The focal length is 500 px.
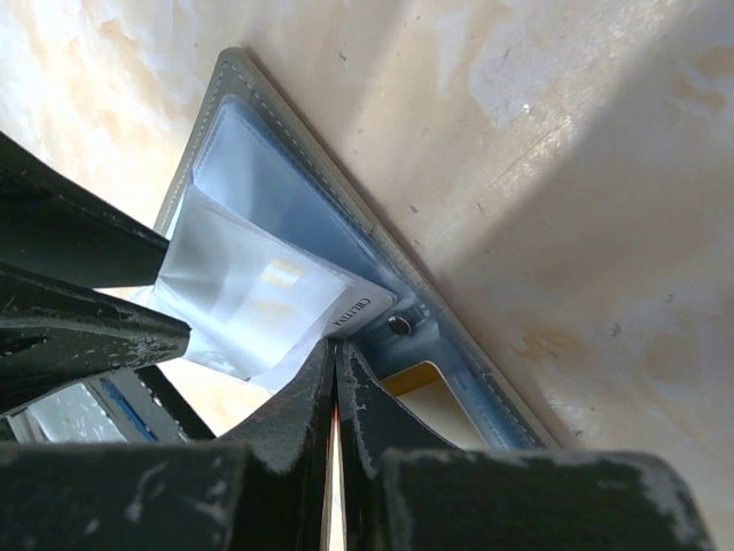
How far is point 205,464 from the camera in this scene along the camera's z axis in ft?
0.10

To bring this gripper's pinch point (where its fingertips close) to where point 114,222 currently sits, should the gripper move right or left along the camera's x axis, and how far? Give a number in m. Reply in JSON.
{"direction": "left", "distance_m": 0.051}

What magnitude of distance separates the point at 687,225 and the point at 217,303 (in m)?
0.12

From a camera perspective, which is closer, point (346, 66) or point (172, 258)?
point (346, 66)

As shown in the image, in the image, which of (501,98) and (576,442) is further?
(576,442)

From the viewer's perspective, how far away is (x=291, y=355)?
15.4cm

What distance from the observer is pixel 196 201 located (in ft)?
0.44

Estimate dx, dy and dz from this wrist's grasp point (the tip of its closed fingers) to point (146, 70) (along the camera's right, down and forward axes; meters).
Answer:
(-0.061, -0.086, 0.005)

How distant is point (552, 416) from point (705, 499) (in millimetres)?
32

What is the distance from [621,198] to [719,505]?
0.220 ft

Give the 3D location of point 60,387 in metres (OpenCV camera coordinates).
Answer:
(-0.073, 0.027, 0.115)

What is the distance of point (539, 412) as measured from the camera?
11.8cm

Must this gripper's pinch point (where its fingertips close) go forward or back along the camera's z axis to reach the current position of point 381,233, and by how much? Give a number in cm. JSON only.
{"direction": "back", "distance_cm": 2.8}

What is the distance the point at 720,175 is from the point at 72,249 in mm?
132

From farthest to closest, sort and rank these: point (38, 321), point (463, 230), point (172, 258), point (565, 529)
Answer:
point (172, 258)
point (463, 230)
point (38, 321)
point (565, 529)

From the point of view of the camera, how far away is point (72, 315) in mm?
93

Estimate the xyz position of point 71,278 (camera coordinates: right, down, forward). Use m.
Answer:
(-0.077, 0.001, 0.126)

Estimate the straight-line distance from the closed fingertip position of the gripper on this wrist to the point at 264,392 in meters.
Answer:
0.07

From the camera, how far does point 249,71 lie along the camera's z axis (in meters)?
0.12

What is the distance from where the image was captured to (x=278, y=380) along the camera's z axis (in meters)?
0.17

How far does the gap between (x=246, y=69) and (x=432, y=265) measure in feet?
0.22

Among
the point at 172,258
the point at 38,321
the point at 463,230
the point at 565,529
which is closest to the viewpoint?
the point at 565,529

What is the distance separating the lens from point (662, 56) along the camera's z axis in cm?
7.3

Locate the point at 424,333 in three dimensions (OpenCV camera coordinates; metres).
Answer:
(0.014, 0.014, 0.124)

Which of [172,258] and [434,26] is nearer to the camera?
[434,26]

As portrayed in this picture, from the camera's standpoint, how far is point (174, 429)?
1.030 ft

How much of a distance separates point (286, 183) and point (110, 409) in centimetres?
32.8
